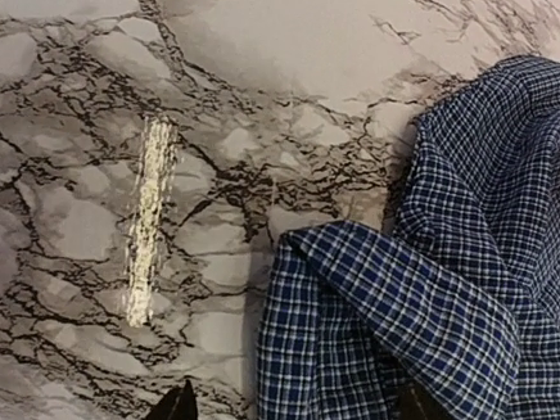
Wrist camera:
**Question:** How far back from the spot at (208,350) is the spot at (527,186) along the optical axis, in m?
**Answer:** 0.055 m.

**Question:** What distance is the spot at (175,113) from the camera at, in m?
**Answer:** 0.160 m.

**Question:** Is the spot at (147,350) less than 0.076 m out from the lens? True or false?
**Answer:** False.

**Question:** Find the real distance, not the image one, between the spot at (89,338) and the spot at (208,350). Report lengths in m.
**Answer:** 0.044 m.

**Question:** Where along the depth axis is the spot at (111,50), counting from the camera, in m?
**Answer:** 0.150 m.

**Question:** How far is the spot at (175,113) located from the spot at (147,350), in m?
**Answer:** 0.089 m.

